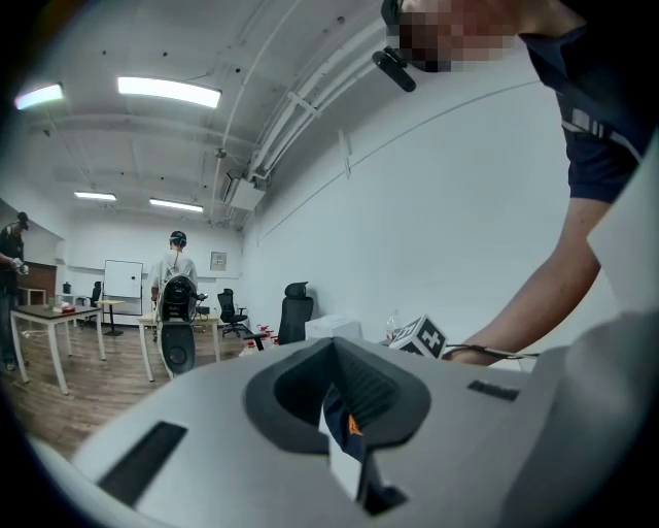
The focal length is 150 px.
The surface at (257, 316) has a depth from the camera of 297 centimeters.
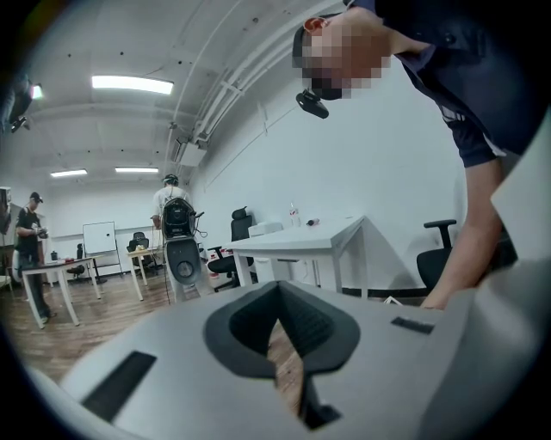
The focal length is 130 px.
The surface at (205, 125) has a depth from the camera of 188 centimeters.
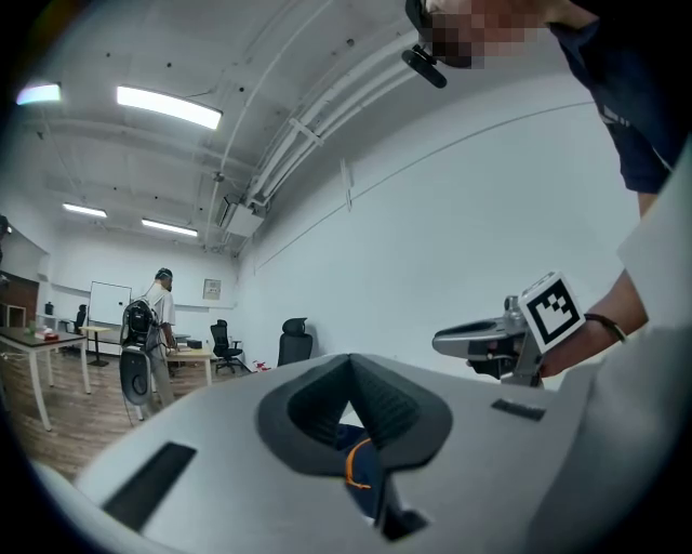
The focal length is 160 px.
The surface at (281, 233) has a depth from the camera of 235 centimeters.
